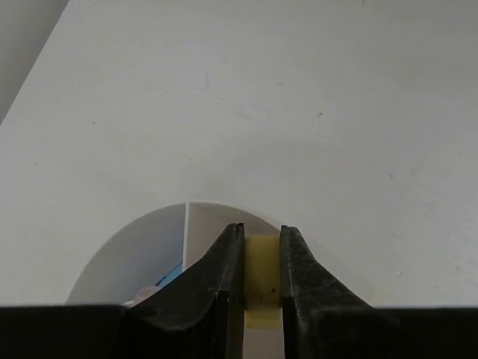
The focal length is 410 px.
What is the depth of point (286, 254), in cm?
11.1
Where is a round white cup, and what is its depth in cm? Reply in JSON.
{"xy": [139, 251], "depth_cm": 21.4}
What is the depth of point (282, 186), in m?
0.273
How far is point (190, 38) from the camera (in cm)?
33.5
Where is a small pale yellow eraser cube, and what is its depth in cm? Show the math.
Pixel: (261, 279)
Endpoints: (262, 235), (262, 328)
Size in pixels = 328 - 235 = 93 px
Real size ≈ 2.9 cm
Depth = focal length * real size / size in pixels = 410 * 2.9 / 93 = 12.8 cm
